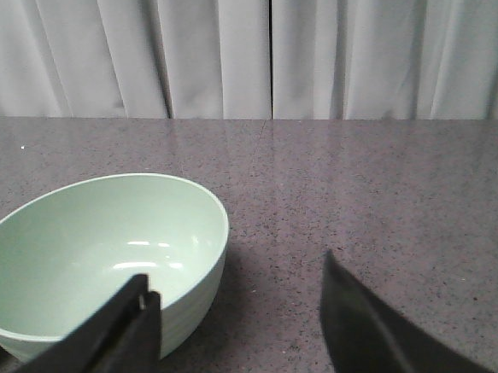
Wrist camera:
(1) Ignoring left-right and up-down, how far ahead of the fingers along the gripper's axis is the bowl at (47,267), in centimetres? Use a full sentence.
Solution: The approach-axis offset between the TCP and the bowl at (47,267) is 23.6 centimetres.
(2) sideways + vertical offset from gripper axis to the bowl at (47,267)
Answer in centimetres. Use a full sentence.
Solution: The alignment correction needed for the bowl at (47,267) in the gripper's own frame is 17.1 centimetres left and 13.4 centimetres down.
